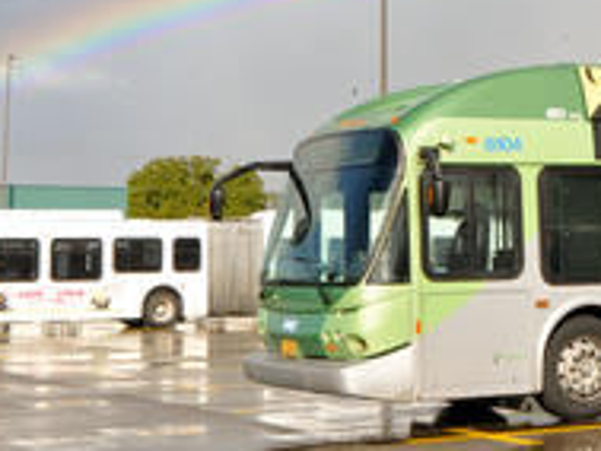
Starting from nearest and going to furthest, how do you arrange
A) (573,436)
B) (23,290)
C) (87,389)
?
(573,436)
(87,389)
(23,290)

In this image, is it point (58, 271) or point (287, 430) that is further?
point (58, 271)

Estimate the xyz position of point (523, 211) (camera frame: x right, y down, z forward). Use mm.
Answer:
(1910, -121, 11230)

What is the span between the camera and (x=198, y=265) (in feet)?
108

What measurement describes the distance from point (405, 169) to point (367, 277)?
94 cm

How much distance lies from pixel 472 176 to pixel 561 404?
6.91ft

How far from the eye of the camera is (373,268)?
10795mm

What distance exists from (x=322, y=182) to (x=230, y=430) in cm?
229

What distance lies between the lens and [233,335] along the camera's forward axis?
96.6ft

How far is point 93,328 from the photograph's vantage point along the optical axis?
1349 inches

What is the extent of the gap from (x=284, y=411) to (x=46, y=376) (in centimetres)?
604

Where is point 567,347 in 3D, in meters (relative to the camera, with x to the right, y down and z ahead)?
(2.31, 1.06, 11.27)

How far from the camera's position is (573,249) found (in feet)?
37.1

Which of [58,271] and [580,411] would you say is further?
[58,271]

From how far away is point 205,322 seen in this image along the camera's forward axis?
3572 centimetres

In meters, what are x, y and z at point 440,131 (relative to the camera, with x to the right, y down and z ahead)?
(1.18, -0.79, 11.04)

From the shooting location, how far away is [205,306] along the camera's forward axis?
33083mm

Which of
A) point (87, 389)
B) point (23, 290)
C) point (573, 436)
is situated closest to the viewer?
point (573, 436)

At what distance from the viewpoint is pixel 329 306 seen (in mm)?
11049

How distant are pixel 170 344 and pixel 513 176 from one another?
1556cm

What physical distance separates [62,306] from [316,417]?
784 inches

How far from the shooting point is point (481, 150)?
11.2m

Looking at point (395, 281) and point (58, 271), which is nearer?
point (395, 281)
